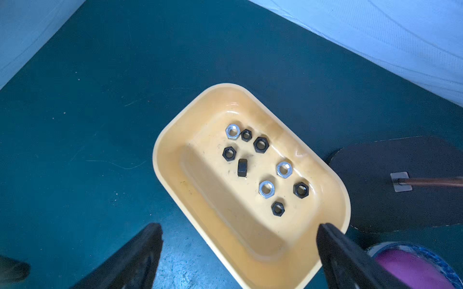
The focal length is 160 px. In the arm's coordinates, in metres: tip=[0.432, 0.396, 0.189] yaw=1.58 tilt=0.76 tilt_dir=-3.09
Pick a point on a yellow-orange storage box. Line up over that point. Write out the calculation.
Yellow-orange storage box: at (225, 207)
Where the gripper would land: (239, 209)
Gap right in the image ≈ -0.022 m
Gap up in the image ≈ 0.002 m
Image right, in the arm's axes = (cos(yaw), sin(yaw)) = (cos(1.58), sin(1.58)) = (-0.009, 1.000)
Image up, in the arm's axes = (-sin(yaw), cos(yaw)) = (-1.000, -0.009)
Move = gap right × image right + gap up × image up = -0.022 × (-0.009, 1.000) + 0.002 × (-1.000, -0.009) = (-0.002, -0.022) m
Target = tip + move = (0.432, 0.396) + (-0.002, -0.022) = (0.430, 0.374) m
Distance to move = √((-0.002)² + (-0.022)²) = 0.022 m
Lined up before moving (within 0.02 m)? 0.022 ≥ 0.02, so no
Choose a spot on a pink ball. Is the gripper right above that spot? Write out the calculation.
Pink ball: at (410, 270)
Where the gripper would land: (239, 209)
Gap right in the image ≈ 0.182 m
Gap up in the image ≈ -0.051 m
Image right, in the arm's axes = (cos(yaw), sin(yaw)) = (cos(1.58), sin(1.58)) = (-0.009, 1.000)
Image up, in the arm's axes = (-sin(yaw), cos(yaw)) = (-1.000, -0.009)
Move = gap right × image right + gap up × image up = 0.182 × (-0.009, 1.000) + (-0.051) × (-1.000, -0.009) = (0.049, 0.182) m
Target = tip + move = (0.432, 0.396) + (0.049, 0.182) = (0.481, 0.578) m
Distance to move = √(0.049² + 0.182²) = 0.188 m
Lined up (within 0.02 m)? 0.188 ≥ 0.02, so no
